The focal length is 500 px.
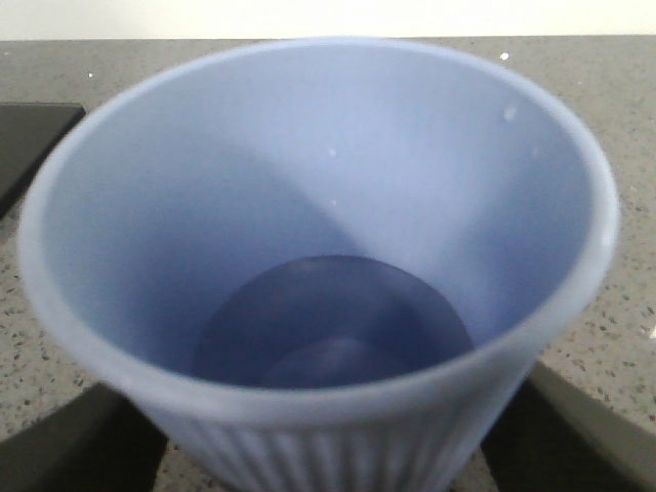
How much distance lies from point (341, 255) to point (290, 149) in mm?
35

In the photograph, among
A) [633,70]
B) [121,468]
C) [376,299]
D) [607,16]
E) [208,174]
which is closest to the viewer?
[121,468]

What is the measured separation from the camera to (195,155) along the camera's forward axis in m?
0.102

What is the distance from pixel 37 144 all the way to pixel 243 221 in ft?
0.672

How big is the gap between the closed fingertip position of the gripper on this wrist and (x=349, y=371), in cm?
1.2

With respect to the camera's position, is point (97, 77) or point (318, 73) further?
point (97, 77)

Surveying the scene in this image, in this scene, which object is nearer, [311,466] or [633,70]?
[311,466]

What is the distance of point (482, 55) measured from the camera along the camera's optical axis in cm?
32.6

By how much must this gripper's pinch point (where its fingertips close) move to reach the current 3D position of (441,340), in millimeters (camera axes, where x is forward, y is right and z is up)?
(6, 26, 6)

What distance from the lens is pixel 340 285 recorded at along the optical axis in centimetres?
13.4

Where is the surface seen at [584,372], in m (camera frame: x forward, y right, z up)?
(0.165, 0.083, -0.045)

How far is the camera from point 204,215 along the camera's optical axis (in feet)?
0.357

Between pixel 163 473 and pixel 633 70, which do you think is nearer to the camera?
pixel 163 473

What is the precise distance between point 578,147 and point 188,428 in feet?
0.219

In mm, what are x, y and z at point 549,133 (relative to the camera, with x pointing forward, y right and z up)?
(80, 35, 16)

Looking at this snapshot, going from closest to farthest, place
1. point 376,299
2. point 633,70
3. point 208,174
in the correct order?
1. point 208,174
2. point 376,299
3. point 633,70

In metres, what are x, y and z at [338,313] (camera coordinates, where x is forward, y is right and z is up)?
(0.134, 0.002, -0.021)

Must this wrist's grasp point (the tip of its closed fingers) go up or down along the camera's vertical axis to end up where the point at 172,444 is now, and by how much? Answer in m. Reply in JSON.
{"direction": "down", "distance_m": 0.031}

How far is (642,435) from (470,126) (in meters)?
0.057

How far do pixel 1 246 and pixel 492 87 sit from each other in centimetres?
22.2

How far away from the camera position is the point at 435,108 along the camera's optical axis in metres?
0.098

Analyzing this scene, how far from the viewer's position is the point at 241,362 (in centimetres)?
12.5

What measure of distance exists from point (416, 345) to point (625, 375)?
0.274ft

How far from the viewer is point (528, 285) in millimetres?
88

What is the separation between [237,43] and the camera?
0.359m

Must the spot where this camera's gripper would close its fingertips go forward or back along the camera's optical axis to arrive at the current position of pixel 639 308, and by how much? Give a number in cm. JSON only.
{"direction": "forward", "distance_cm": 6.5}

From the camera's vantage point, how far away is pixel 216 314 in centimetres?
12.3
